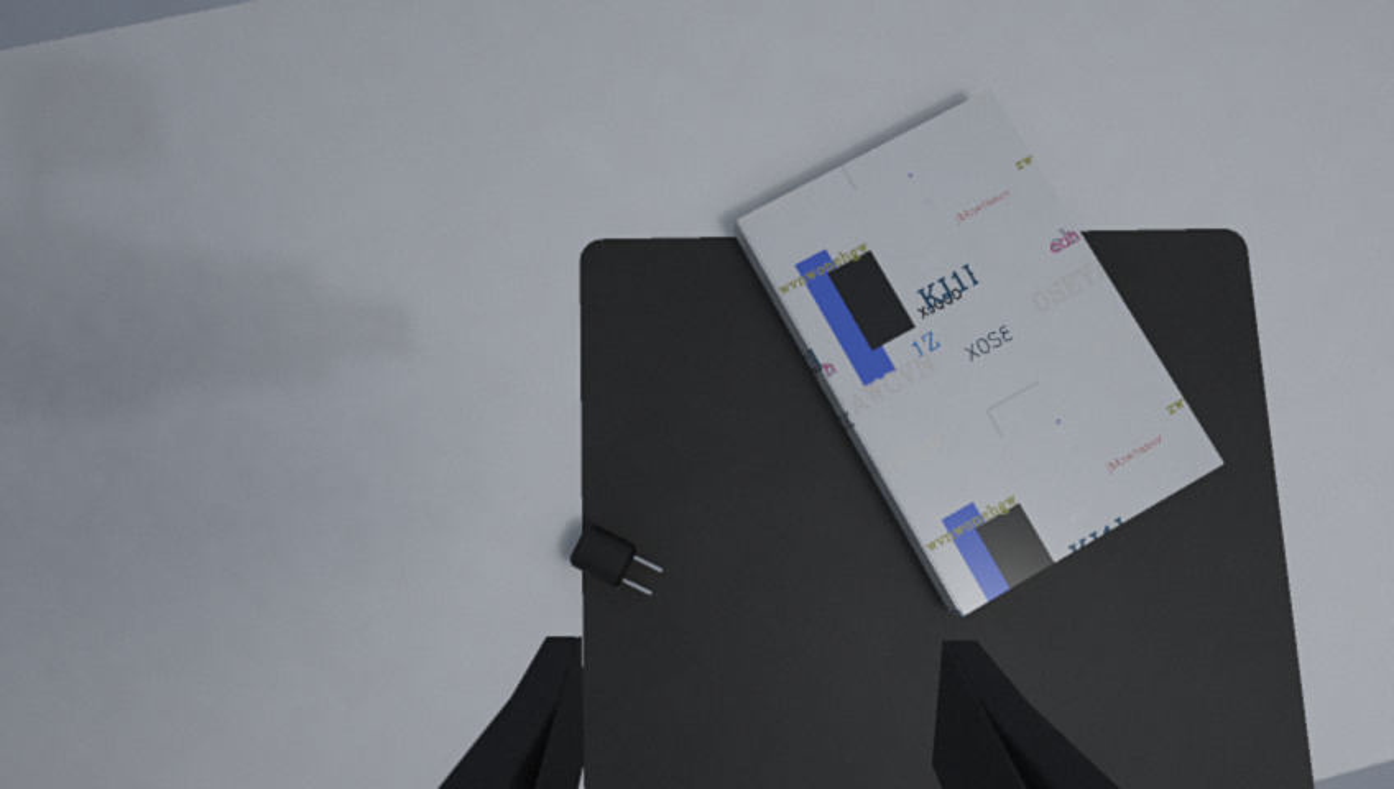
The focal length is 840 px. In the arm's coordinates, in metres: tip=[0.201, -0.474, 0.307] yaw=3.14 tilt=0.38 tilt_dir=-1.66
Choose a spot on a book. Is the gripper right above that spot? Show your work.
Book: at (975, 350)
Spot straight below the gripper: (698, 570)
Gap right in the image ≈ 0.146 m
Gap up in the image ≈ 0.116 m
Image right, in the arm's axes = (cos(yaw), sin(yaw)) = (cos(3.14), sin(3.14)) = (-1.000, 0.002)
Image up, in the arm's axes = (-sin(yaw), cos(yaw)) = (-0.002, -1.000)
Move = gap right · image right + gap up · image up = 0.146 · (-1.000, 0.002) + 0.116 · (-0.002, -1.000) = (-0.146, -0.116) m
Goal = tip + move = (0.201, -0.474) + (-0.146, -0.116) = (0.055, -0.590) m
Distance to move = √((-0.146)² + (-0.116)²) = 0.186 m
Lined up (within 0.02 m)? 0.186 ≥ 0.02, so no
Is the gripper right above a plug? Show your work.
Plug: at (605, 556)
Spot straight below the gripper: (698, 570)
Gap right in the image ≈ -0.047 m
Gap up in the image ≈ 0.008 m
Image right, in the arm's axes = (cos(yaw), sin(yaw)) = (cos(3.14), sin(3.14)) = (-1.000, 0.002)
Image up, in the arm's axes = (-sin(yaw), cos(yaw)) = (-0.002, -1.000)
Move = gap right · image right + gap up · image up = -0.047 · (-1.000, 0.002) + 0.008 · (-0.002, -1.000) = (0.047, -0.008) m
Goal = tip + move = (0.201, -0.474) + (0.047, -0.008) = (0.248, -0.482) m
Distance to move = √(0.047² + (-0.008)²) = 0.048 m
Lined up (within 0.02 m)? 0.048 ≥ 0.02, so no
